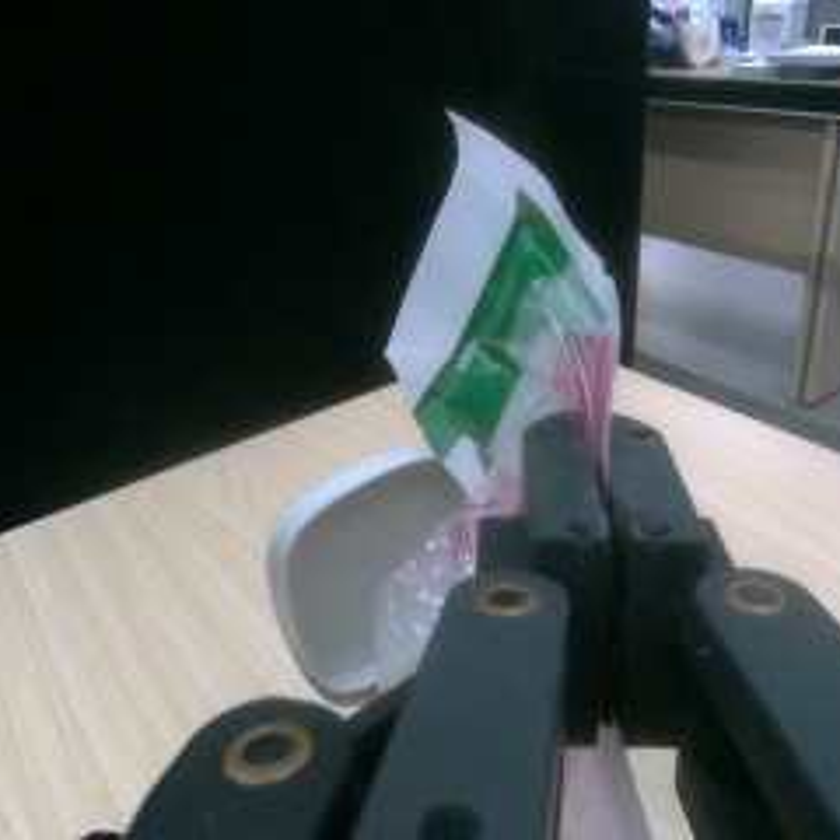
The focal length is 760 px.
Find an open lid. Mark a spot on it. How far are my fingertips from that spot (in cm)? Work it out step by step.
Where the fingertips would meet: at (573, 464), depth ≈ 11.2 cm
Open lid: at (358, 572), depth ≈ 24.3 cm
Ahead = object depth - fingertip depth = 24.3 - 11.2 = 13.1 cm
Right of the fingertips ≈ -5.8 cm
Down from the fingertips ≈ 4.2 cm
Straight-line distance = √(ahead² + right² + down²) = √(13.1² + (-5.8)² + 4.2²) = 14.9 cm
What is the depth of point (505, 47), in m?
1.12
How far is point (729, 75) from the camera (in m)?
1.79
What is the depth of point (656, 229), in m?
2.15
